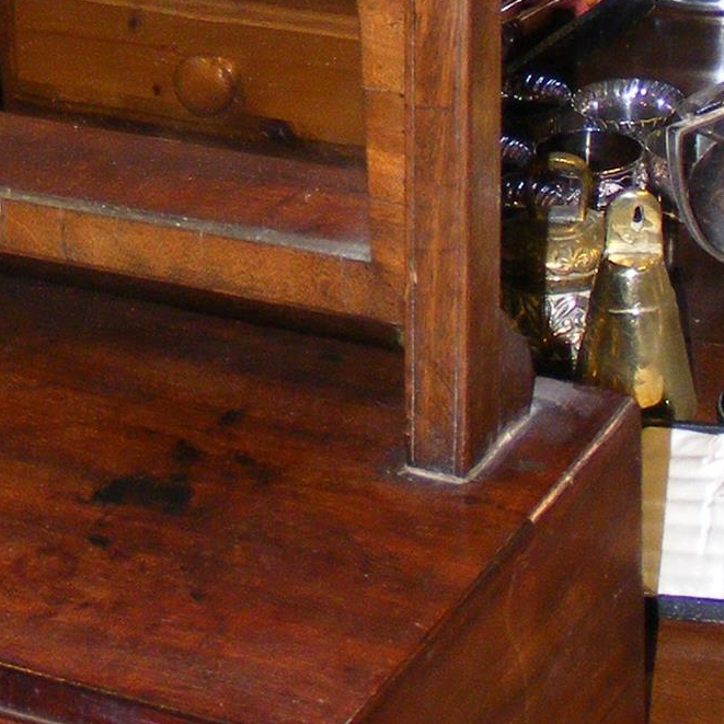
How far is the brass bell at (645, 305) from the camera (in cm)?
117.3
